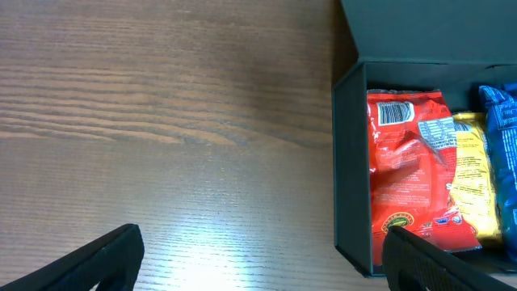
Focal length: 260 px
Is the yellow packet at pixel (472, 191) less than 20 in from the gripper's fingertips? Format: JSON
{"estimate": true}

